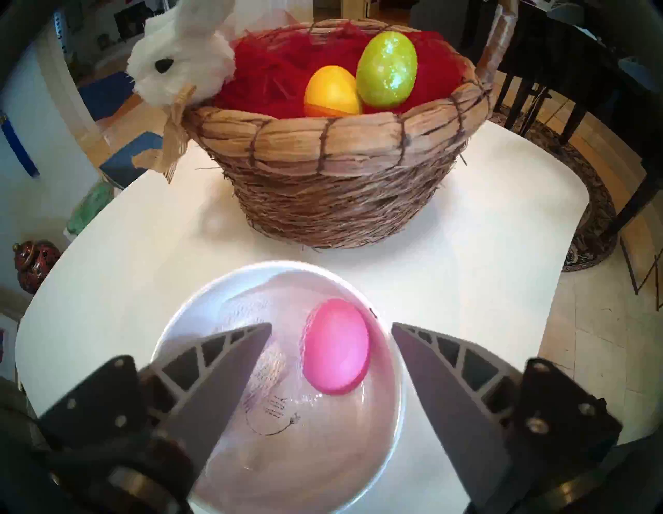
- What's your best estimate of how long the pink egg is?
- 5.1 centimetres.
- I'm about to grab the pink egg. How wide is it?
- 3.6 centimetres.
